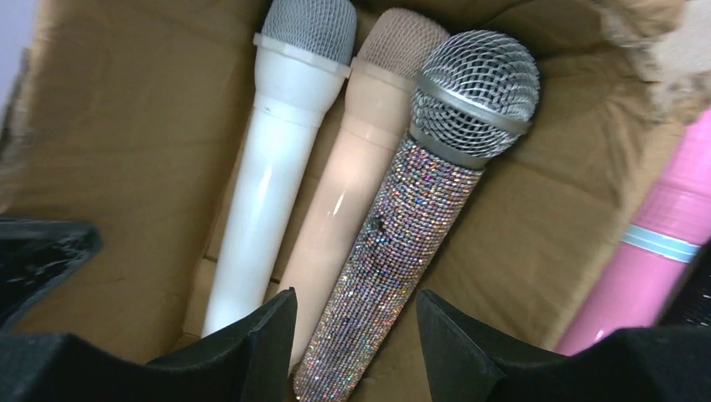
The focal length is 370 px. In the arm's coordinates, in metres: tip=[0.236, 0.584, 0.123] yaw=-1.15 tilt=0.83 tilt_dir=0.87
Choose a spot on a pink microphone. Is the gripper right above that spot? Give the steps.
Pink microphone: pixel (667, 234)
Going straight down, the gripper lands at: (383, 280)
Error right in the picture ≈ 0.119 m
Error up in the picture ≈ 0.023 m
Picture right, in the arm's axes = (cos(yaw), sin(yaw)) = (cos(-1.15), sin(-1.15)) = (0.408, -0.913)
Picture up, in the arm's axes = (-sin(yaw), cos(yaw)) = (0.913, 0.408)
Move = error right · picture right + error up · picture up = 0.119 · (0.408, -0.913) + 0.023 · (0.913, 0.408) = (0.070, -0.099) m
Target = tip + move = (0.236, 0.584) + (0.070, -0.099) = (0.306, 0.485) m
Distance to move = √(0.070² + (-0.099)²) = 0.121 m
Lined up (within 0.02 m)? 0.121 ≥ 0.02, so no
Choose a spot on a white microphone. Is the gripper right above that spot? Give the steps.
White microphone: pixel (304, 41)
Going straight down, the gripper lands at: (383, 280)
Error right in the picture ≈ -0.027 m
Error up in the picture ≈ 0.109 m
Picture right, in the arm's axes = (cos(yaw), sin(yaw)) = (cos(-1.15), sin(-1.15)) = (0.408, -0.913)
Picture up, in the arm's axes = (-sin(yaw), cos(yaw)) = (0.913, 0.408)
Move = error right · picture right + error up · picture up = -0.027 · (0.408, -0.913) + 0.109 · (0.913, 0.408) = (0.089, 0.069) m
Target = tip + move = (0.236, 0.584) + (0.089, 0.069) = (0.325, 0.653) m
Distance to move = √(0.089² + 0.069²) = 0.113 m
Lined up (within 0.02 m)? 0.113 ≥ 0.02, so no
